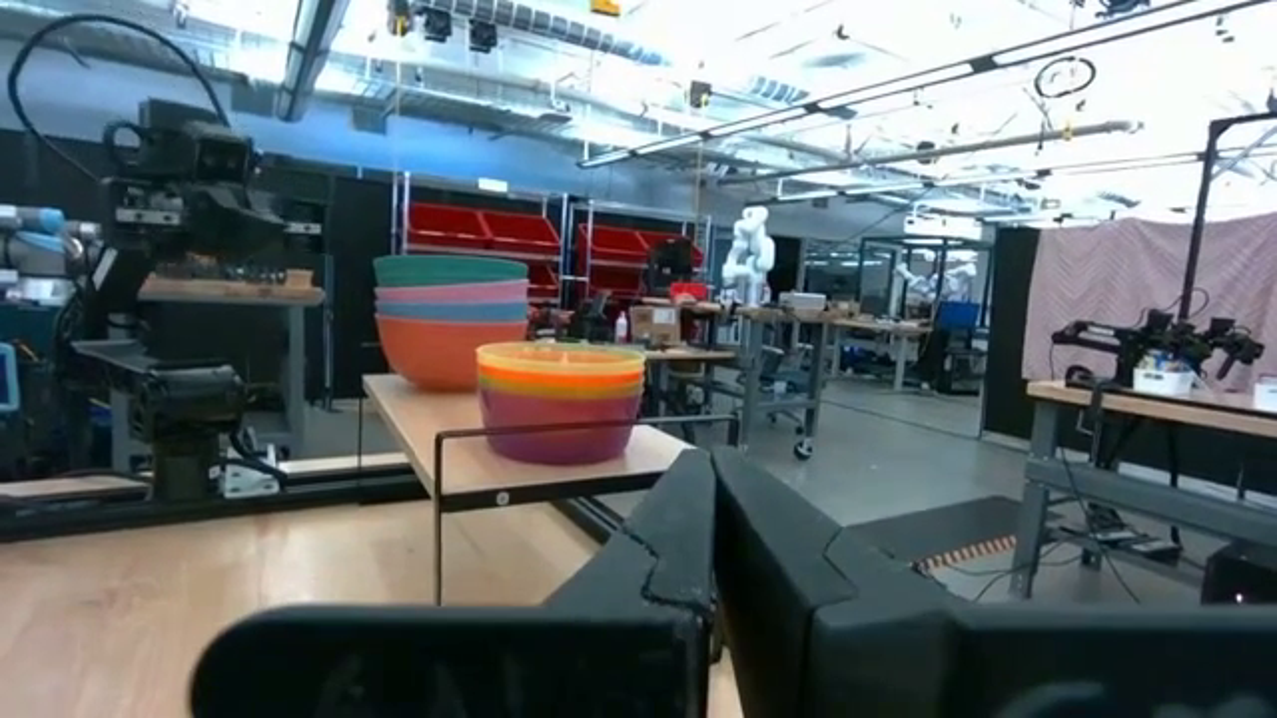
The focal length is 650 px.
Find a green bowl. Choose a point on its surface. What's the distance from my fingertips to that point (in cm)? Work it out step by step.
Where the fingertips would meet: pixel (704, 473), depth ≈ 10.9 cm
Green bowl: pixel (406, 270), depth ≈ 56.2 cm
Forward = object depth − fingertip depth = 56.2 − 10.9 = 45.3 cm
Right of the fingertips ≈ -21.5 cm
Down from the fingertips ≈ -9.9 cm
Straight-line distance = √(forward² + right² + down²) = √(45.3² + (-21.5)² + (-9.9)²) = 51.1 cm
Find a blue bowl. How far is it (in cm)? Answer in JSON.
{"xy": [435, 312], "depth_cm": 56.2}
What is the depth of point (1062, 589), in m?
2.363
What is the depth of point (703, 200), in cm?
560.4
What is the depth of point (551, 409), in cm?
39.7
